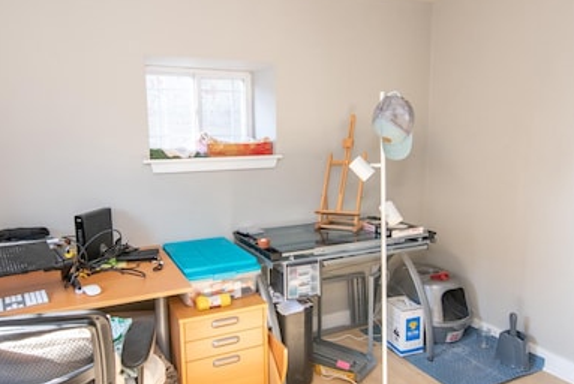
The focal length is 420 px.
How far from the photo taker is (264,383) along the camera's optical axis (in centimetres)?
205

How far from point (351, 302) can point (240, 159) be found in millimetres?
1344

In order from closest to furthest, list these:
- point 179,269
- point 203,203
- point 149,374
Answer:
point 149,374 < point 179,269 < point 203,203

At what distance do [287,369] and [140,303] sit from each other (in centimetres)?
87

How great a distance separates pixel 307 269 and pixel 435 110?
165 cm

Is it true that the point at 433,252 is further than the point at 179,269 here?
Yes

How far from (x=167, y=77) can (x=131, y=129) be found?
1.60ft

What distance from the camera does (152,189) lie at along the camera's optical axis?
90.2 inches

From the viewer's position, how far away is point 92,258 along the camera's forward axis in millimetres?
1926

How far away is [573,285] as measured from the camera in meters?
2.45

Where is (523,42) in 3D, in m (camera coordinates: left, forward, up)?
(-1.31, 2.58, 0.84)

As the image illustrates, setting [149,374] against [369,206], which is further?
[369,206]

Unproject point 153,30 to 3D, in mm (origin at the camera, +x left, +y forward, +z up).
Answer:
(732, 2224, 871)

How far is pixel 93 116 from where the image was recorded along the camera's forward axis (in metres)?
2.11

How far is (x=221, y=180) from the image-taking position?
250 cm

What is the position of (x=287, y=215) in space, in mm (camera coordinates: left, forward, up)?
(15, 2748, -155)

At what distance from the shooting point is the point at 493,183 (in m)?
2.79

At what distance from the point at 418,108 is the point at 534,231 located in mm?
1126

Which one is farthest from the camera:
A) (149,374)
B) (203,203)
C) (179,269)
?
(203,203)

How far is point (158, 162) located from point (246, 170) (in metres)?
0.56

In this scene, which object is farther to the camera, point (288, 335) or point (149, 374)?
point (288, 335)

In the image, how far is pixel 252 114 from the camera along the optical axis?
283cm

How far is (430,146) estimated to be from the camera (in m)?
3.22
